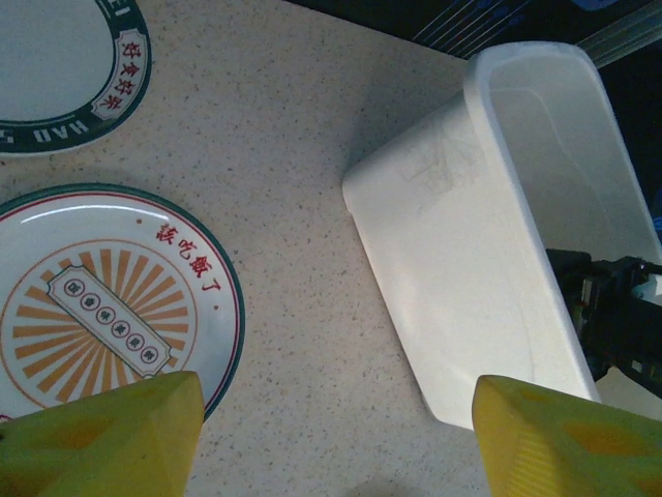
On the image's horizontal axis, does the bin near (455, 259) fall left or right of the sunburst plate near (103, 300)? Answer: right
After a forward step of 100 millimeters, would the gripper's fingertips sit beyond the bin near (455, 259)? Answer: nope
